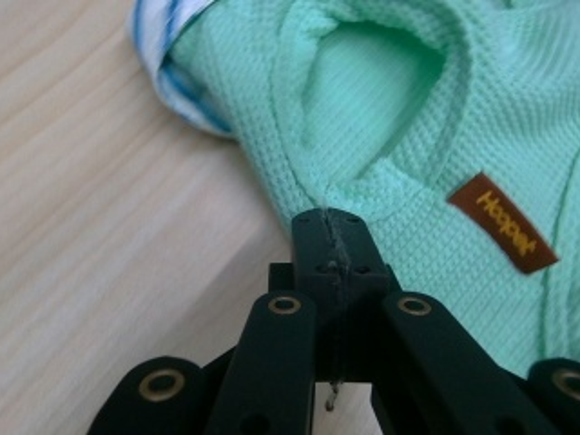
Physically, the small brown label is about 0.030 meters in length.
